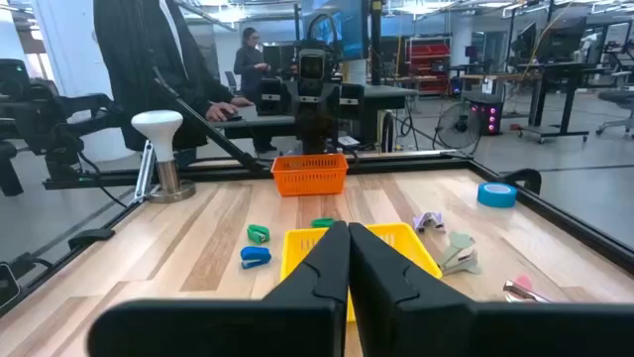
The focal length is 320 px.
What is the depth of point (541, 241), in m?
0.449
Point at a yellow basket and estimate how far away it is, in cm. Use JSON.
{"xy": [397, 234], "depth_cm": 39.0}
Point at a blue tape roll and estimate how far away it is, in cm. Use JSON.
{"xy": [496, 193], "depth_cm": 55.6}
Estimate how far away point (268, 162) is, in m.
0.811
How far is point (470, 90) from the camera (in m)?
4.769
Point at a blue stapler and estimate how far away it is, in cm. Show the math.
Pixel: (256, 254)
Endpoints: (242, 257), (270, 257)
Size in the image = 270 - 242 = 28 px
Physical size ≈ 3.7 cm
Distance = focal length * physical size / size in the image = 320 * 3.7 / 28 = 42.3 cm
